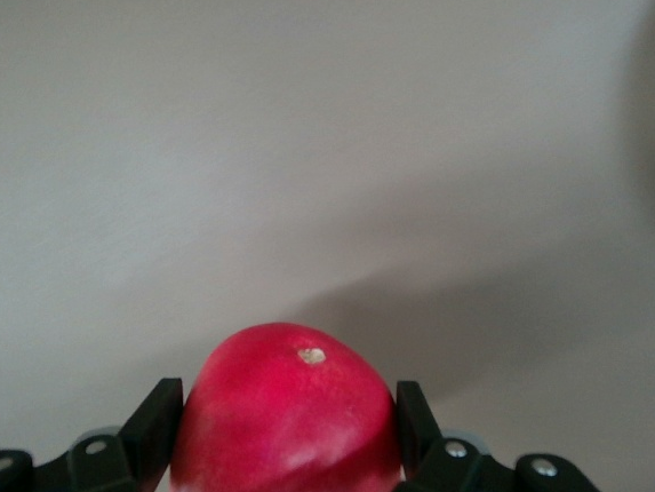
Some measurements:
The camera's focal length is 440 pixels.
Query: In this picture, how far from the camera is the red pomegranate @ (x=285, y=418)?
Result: 12.8 centimetres
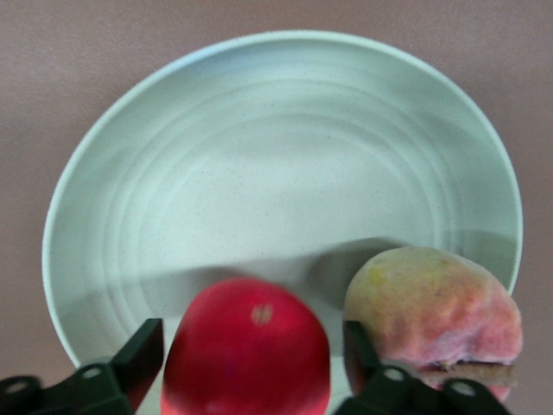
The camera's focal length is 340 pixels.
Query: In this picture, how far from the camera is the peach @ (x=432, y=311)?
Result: 13.0 centimetres
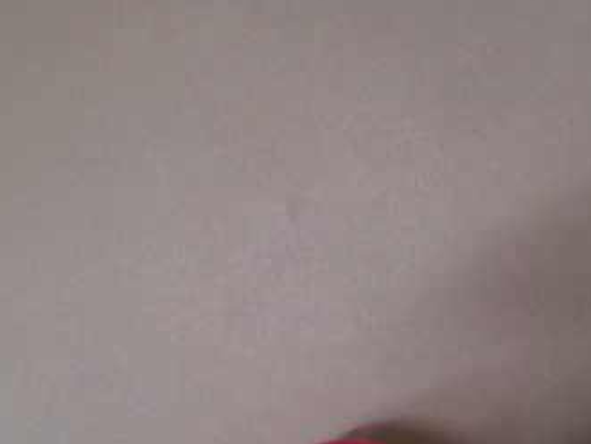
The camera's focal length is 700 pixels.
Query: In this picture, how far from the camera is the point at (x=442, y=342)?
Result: 20.1 centimetres
